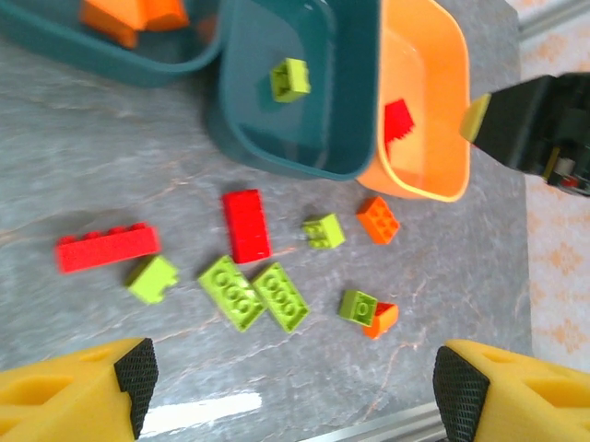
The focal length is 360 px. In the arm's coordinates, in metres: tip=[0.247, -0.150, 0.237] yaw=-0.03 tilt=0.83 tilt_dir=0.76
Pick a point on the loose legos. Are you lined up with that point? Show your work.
Loose legos: at (247, 226)
Going straight down, the gripper lands at: (119, 294)
Offset right in the picture ≈ 0.100 m
Offset up in the picture ≈ 0.055 m
Picture right, in the arm's axes = (cos(yaw), sin(yaw)) = (cos(-0.03), sin(-0.03)) = (1.000, -0.030)
Picture up, in the arm's axes = (-sin(yaw), cos(yaw)) = (0.030, 1.000)
Move = offset right × picture right + offset up × picture up = 0.100 × (1.000, -0.030) + 0.055 × (0.030, 1.000) = (0.102, 0.052) m
Target = tip + move = (0.247, -0.150) + (0.102, 0.052) = (0.349, -0.098) m
Length of the move = √(0.102² + 0.052²) = 0.114 m
Lined up (within 0.02 m)? 0.114 ≥ 0.02, so no
